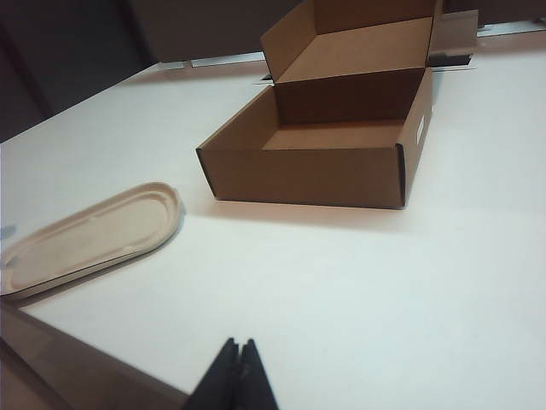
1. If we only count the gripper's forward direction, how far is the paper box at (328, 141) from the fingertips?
approx. 389 mm
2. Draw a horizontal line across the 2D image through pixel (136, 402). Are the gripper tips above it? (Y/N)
Y
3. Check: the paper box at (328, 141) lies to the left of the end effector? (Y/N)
N
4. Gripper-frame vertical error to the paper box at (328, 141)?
104 mm down
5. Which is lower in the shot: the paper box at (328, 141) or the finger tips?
the finger tips
